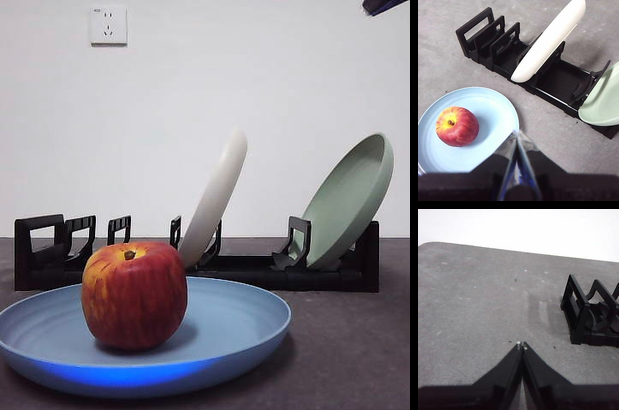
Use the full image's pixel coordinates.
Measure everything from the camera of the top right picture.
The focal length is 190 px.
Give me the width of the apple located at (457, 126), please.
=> Roughly 2.9 in
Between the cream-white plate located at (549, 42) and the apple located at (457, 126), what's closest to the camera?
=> The cream-white plate
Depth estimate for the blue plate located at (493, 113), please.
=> Roughly 15.6 in
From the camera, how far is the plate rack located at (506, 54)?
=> Roughly 19.4 in
